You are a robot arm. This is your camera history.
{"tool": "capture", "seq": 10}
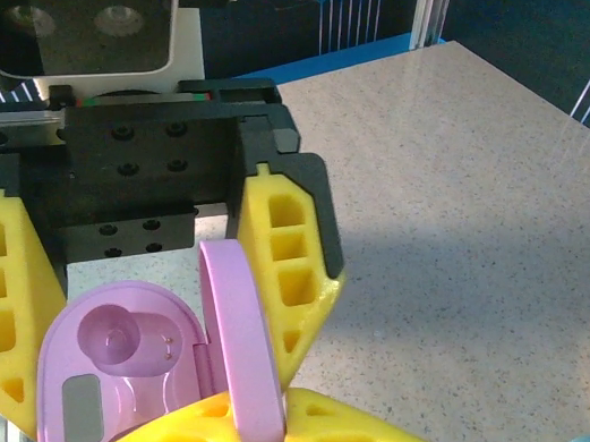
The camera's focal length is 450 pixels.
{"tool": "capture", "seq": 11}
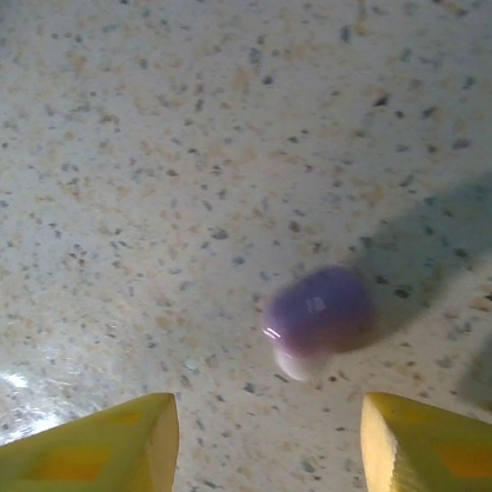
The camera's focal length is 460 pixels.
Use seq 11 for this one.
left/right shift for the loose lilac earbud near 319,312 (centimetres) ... 1 to the right
